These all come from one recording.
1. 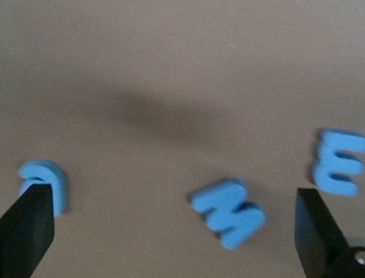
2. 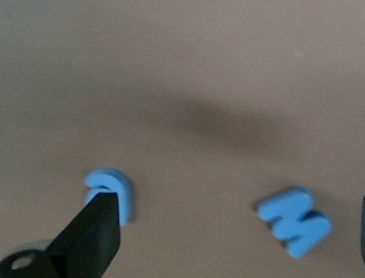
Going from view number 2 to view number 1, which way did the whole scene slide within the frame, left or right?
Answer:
left
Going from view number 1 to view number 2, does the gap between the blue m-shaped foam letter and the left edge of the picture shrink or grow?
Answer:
grow
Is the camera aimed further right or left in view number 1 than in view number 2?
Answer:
right
